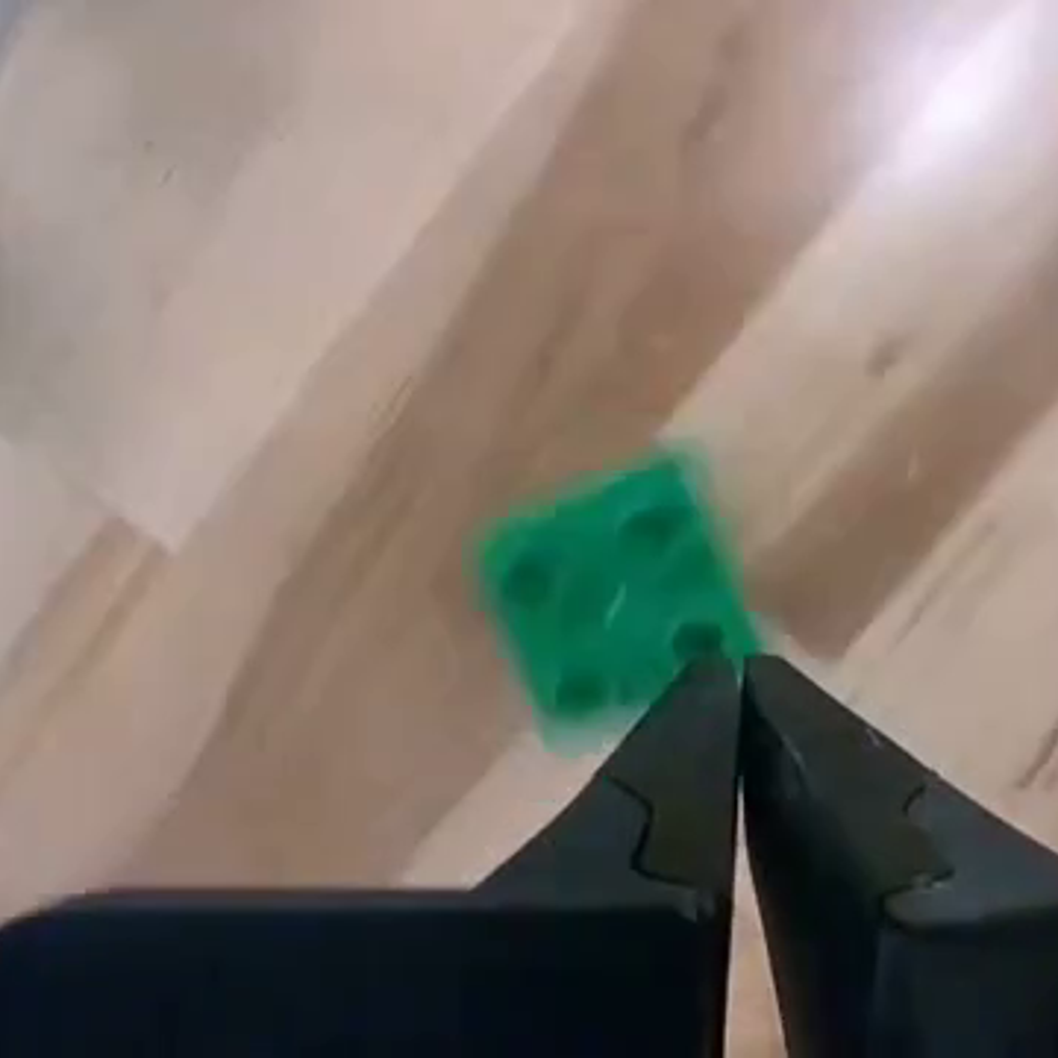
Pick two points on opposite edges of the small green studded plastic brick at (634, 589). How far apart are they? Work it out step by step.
Physical size: about 3.1 cm
Edges: (506, 637), (727, 555)
Apparent size = sqrt((727 - 506)^2 + (637 - 555)^2) = 236 px
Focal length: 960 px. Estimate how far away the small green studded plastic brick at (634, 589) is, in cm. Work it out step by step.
Depth = focal length * physical size / apparent size = 960 * 3.1 / 236 = 12.6 cm
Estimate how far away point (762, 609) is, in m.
0.15
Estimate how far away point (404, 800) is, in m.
0.15
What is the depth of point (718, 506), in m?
0.14
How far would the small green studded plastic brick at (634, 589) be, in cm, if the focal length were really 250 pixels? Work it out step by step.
Depth = focal length * physical size / apparent size = 250 * 3.1 / 236 = 3.3 cm
